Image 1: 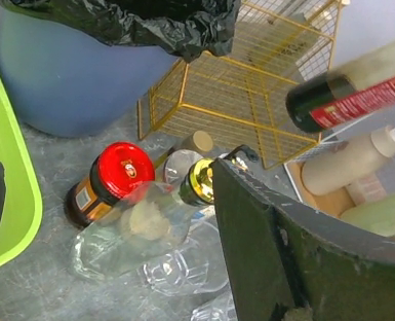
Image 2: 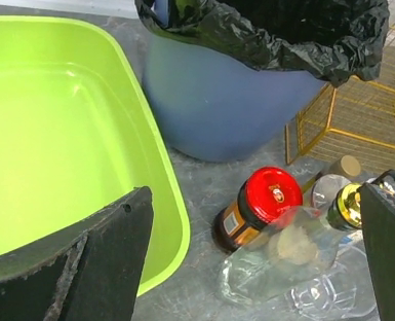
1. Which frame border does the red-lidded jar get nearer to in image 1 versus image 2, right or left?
left
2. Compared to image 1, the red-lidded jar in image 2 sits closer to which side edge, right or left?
right
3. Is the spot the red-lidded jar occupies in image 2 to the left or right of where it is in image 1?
right
